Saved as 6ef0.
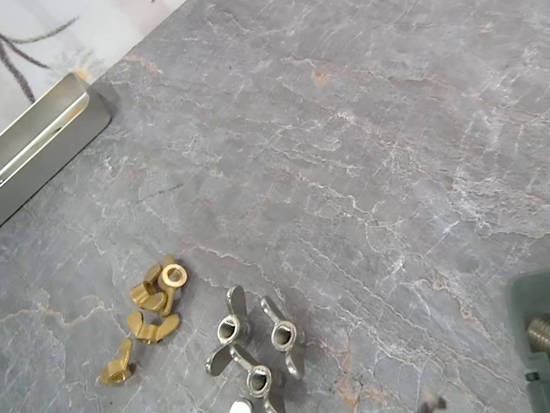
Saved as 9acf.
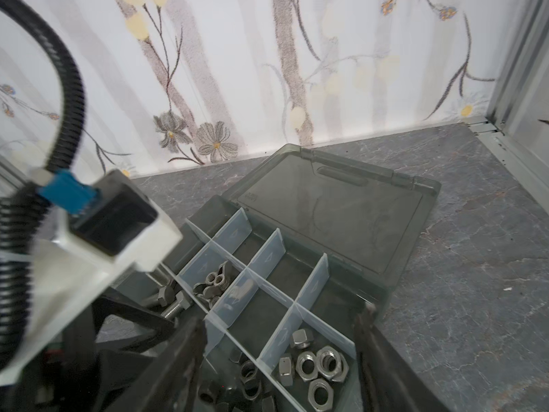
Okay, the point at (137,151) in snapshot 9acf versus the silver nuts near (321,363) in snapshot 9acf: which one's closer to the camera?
silver nuts near (321,363) in snapshot 9acf

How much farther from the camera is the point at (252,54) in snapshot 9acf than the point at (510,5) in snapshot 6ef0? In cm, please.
12.9

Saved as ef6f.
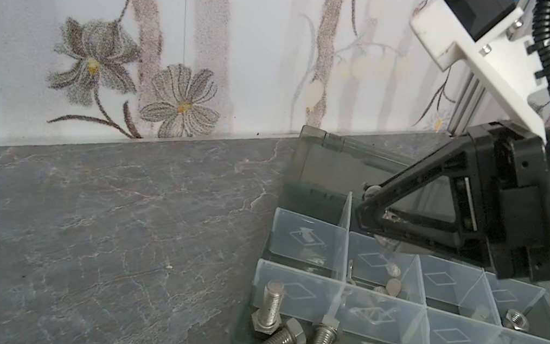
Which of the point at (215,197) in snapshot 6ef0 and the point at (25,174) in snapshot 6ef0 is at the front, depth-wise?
point at (215,197) in snapshot 6ef0

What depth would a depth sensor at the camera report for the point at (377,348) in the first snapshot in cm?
23.2

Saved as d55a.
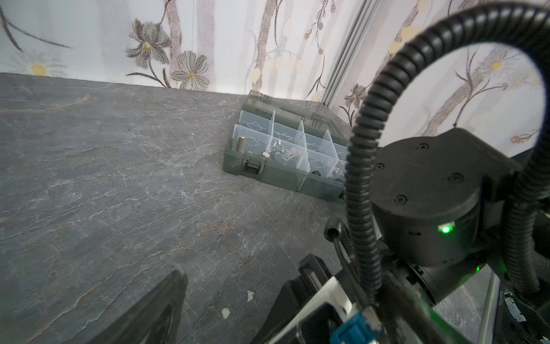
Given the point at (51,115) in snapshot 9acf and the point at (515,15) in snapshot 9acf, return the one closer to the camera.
point at (515,15) in snapshot 9acf

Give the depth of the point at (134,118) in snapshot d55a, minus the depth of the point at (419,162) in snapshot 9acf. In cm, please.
-6.9

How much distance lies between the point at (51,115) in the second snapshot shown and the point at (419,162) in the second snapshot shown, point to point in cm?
80.2

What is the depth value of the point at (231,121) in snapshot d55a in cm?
46.2

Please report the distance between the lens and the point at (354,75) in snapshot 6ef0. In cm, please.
34.6

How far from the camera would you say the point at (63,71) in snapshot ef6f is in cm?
45.2

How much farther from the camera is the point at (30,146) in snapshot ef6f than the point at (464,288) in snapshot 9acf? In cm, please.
16.1

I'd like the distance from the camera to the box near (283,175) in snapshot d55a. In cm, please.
33.6

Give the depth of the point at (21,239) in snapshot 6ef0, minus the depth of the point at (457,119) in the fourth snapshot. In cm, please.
-10.7

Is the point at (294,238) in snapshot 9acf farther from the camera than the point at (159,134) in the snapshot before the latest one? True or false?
False

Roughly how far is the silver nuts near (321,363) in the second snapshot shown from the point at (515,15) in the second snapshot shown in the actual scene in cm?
55.2

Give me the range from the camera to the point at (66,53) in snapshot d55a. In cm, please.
37.8

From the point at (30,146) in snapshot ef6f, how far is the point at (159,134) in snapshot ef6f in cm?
13.8

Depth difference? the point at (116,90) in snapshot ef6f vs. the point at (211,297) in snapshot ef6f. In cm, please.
15.5

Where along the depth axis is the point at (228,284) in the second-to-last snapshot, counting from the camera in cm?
33.8

